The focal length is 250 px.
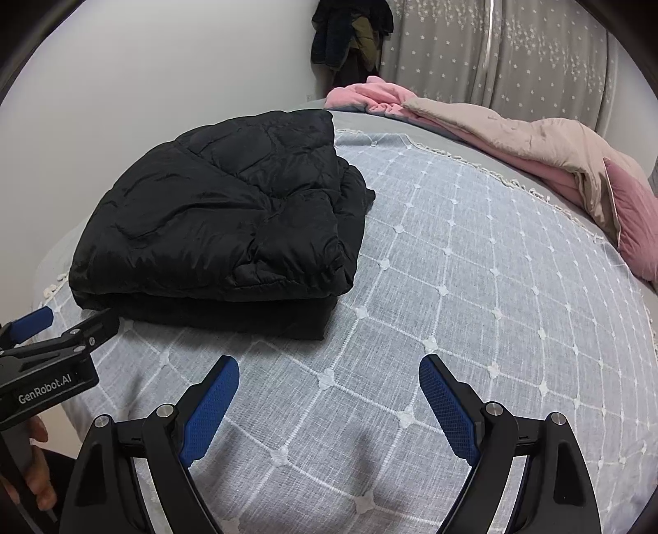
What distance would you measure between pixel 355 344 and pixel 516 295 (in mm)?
201

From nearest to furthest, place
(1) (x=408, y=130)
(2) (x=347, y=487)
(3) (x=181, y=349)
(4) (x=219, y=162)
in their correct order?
(2) (x=347, y=487)
(3) (x=181, y=349)
(4) (x=219, y=162)
(1) (x=408, y=130)

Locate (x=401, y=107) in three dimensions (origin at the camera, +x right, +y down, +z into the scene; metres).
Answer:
(0.240, -0.576, 0.660)

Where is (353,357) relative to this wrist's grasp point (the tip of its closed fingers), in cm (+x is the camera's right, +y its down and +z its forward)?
(1.8, 2.0, 5.5)

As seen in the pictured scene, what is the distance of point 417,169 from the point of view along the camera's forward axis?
41.6 cm

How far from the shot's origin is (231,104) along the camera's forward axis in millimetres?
966

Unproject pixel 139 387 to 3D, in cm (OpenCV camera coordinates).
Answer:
(-15.4, 8.6, 14.8)

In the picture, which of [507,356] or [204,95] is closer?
[507,356]

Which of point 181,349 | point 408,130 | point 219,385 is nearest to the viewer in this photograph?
point 219,385

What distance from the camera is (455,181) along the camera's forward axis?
0.402 meters

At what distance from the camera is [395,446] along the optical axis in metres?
0.139

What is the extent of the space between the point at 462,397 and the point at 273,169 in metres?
0.255

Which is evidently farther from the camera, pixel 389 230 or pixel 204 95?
pixel 204 95

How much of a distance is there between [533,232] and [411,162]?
10.52 inches

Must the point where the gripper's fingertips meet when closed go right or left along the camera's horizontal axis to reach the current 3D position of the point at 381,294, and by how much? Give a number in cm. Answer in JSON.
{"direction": "right", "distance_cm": 4.7}

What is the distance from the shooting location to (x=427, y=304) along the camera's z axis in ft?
0.718

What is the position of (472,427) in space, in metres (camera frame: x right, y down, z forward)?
(0.046, 0.046, 0.061)

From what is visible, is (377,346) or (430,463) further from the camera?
(377,346)

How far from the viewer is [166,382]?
0.157 m

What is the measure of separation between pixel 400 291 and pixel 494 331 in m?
0.103

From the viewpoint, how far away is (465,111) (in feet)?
2.020

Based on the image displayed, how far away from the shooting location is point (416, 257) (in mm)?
259

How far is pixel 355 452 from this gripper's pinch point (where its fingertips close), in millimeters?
77

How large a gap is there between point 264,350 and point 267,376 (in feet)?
0.072

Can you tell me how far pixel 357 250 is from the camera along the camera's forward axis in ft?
0.714

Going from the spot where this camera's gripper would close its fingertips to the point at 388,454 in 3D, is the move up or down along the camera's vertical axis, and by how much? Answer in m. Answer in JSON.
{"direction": "down", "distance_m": 0.077}

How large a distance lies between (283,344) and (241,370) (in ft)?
0.127
